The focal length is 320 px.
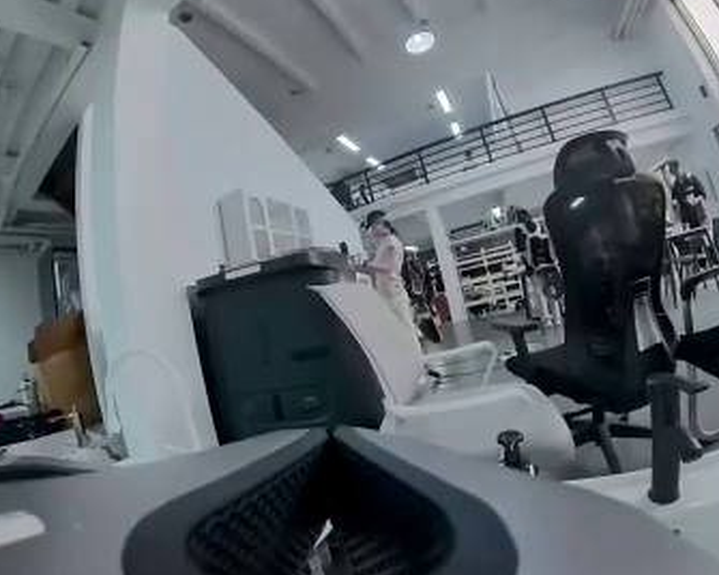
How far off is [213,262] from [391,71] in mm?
5078

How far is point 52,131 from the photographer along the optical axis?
149.6 centimetres

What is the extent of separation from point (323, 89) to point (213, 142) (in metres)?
4.263

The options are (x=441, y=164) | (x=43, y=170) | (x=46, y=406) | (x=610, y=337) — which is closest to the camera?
(x=610, y=337)

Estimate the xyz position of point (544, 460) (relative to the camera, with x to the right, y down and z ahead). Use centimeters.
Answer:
(40.6, 37.7, 62.2)

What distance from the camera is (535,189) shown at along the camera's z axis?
5155 millimetres

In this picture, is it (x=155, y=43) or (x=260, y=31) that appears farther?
(x=260, y=31)

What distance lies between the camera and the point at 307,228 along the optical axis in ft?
10.573

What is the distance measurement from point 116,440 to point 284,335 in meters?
0.744

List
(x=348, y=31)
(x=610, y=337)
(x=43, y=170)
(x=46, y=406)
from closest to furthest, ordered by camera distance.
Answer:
(x=610, y=337) < (x=46, y=406) < (x=43, y=170) < (x=348, y=31)

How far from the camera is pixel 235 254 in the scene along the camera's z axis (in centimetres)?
234.7

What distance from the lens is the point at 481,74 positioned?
484.1 cm

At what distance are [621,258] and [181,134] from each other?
2.692 m

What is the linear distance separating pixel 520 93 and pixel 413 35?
2.088 metres

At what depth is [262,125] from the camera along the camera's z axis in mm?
3223

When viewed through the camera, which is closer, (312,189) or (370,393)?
(370,393)

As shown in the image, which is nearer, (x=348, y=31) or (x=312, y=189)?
(x=312, y=189)

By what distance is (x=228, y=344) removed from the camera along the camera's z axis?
40.95 inches

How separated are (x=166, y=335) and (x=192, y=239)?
1.322m

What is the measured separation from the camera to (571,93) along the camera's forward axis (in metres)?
4.409

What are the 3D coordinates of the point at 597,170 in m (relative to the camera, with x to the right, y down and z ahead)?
(0.689, -0.324, 0.791)

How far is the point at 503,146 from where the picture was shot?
5.177 meters

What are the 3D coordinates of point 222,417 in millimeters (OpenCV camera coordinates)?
(-475, 463, 1039)
